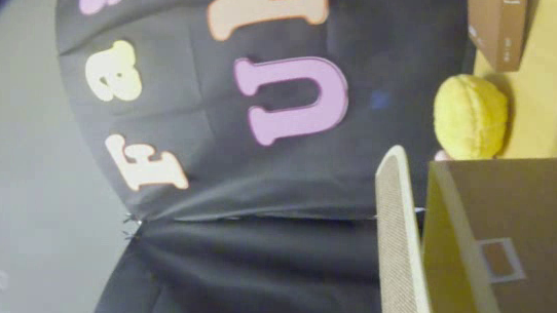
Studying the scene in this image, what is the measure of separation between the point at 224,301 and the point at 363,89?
83.2cm

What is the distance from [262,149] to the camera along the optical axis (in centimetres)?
120.3

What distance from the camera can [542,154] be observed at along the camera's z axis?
36.0 centimetres

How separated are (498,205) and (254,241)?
1.032 metres

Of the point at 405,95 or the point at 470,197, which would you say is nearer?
the point at 470,197

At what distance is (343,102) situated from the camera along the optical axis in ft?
3.303

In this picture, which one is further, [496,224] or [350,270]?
[350,270]

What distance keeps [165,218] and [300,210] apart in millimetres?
655

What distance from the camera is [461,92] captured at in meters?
0.485

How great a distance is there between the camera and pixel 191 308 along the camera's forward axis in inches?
38.15

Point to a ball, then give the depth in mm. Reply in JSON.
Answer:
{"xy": [471, 116], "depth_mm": 466}

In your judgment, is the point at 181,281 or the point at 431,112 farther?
the point at 181,281

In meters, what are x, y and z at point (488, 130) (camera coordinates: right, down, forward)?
(0.324, -0.060, 0.462)

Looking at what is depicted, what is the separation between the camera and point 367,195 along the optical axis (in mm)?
1180

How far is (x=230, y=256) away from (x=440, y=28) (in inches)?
40.88

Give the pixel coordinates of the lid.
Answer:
[403, 253]

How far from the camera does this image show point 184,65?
1.063 metres

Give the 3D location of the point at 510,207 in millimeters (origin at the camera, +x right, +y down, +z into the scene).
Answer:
(180, 42, 217)

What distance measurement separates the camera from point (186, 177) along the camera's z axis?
139.5 centimetres
